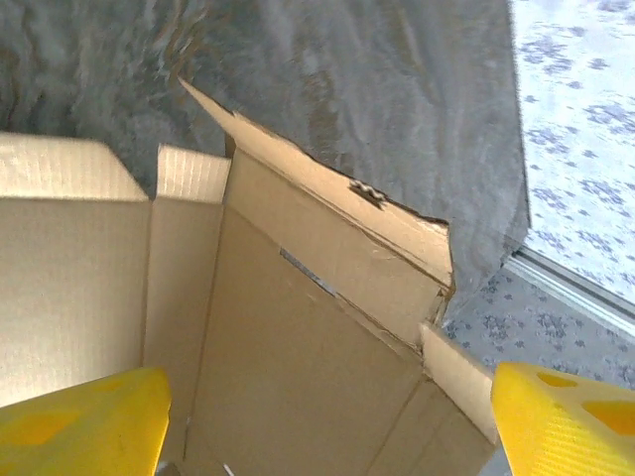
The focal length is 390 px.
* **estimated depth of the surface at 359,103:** 30.5 cm.
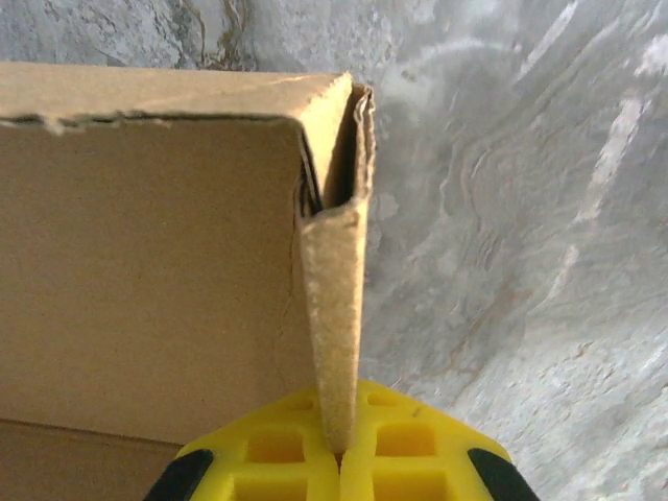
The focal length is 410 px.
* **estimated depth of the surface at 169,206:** 8.7 cm.
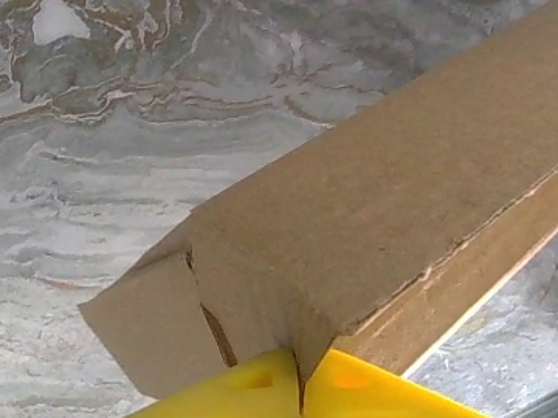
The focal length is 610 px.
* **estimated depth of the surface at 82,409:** 29.3 cm.
